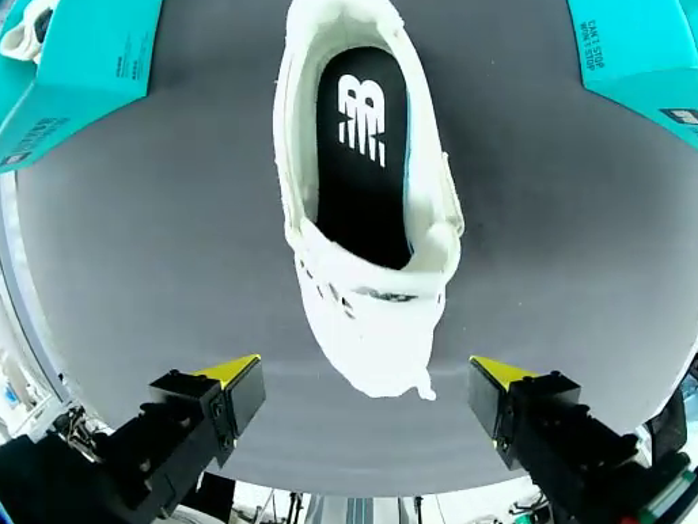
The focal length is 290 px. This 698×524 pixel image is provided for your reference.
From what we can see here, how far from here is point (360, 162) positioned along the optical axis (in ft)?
0.555

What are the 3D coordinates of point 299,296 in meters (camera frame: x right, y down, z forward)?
(-0.045, 0.031, 0.253)

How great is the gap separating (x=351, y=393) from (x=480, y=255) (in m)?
0.199

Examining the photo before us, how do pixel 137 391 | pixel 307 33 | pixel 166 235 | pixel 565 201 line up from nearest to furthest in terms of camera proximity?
pixel 307 33 → pixel 565 201 → pixel 166 235 → pixel 137 391

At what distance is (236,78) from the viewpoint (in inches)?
7.34

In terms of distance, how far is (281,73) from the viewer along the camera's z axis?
11.2 cm

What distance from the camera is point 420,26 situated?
0.161 meters

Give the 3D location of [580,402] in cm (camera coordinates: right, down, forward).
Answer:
(35.5, 22.4, 29.4)

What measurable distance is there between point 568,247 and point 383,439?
31.9cm

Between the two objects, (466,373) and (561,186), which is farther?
(466,373)

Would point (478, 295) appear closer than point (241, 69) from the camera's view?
No

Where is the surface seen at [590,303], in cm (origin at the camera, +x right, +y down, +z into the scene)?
(27.0, 4.9, 23.5)

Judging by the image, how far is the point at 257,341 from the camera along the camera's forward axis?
277 mm

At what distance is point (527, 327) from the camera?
0.250 meters

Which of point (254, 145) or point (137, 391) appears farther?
point (137, 391)

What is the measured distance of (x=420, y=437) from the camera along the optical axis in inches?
12.63

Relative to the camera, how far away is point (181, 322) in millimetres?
280

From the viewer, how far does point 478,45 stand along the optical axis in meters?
0.161

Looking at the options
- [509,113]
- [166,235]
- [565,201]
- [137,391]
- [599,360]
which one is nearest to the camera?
[509,113]

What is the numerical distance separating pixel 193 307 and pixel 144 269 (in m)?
0.075

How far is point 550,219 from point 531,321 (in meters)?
0.107

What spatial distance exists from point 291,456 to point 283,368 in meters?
0.202

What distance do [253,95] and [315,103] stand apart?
7.7 centimetres
